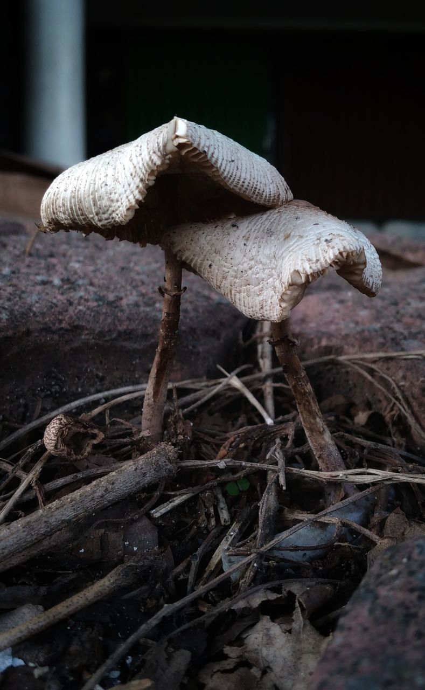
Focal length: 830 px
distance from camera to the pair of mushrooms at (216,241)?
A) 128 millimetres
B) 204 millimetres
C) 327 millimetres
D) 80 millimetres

B

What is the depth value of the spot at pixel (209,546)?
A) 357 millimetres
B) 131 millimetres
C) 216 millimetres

C

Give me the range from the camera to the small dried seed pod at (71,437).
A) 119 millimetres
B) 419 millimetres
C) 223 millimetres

C

